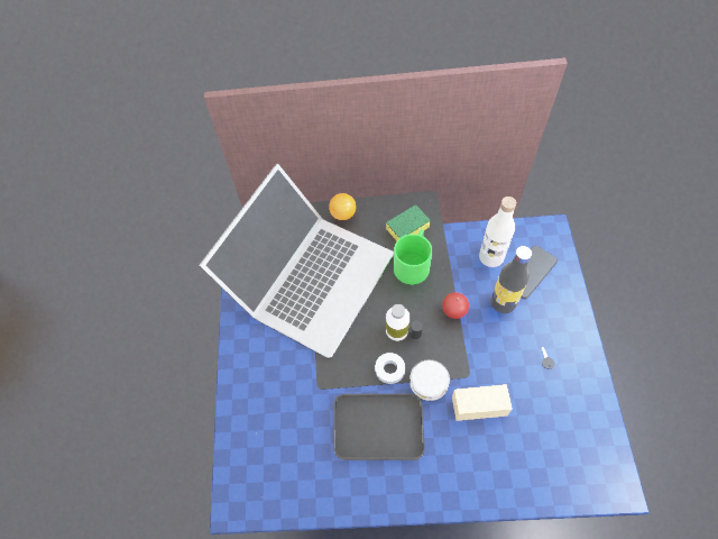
closer to camera (the bottle at (512, 282) vs the mug at (412, 255)) ... The bottle.
closer to viewer pixel (210, 322) vs pixel (331, 265) ... Pixel (331, 265).
pixel (344, 277) depth value ... 4.9 ft.
real distance the bottle at (512, 282) to the mug at (412, 255) ... 0.9 ft.
depth at pixel (64, 417) ... 6.7 ft.
